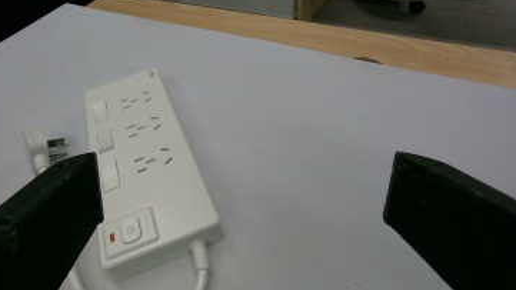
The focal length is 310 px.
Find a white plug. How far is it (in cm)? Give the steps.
Position in the image: (45, 150)
Edge pixels: (27, 152), (65, 140)
Apparent span = √((65 − 27)² + (152 − 140)²) = 40 px
Actual span ≈ 3.7 cm
Depth = focal length × actual span / apparent span = 310 × 3.7 / 40 = 28.7 cm
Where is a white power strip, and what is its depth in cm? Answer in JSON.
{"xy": [160, 212], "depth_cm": 22.6}
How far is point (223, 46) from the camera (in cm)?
40.7
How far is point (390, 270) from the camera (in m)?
0.199
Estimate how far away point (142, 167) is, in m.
0.256
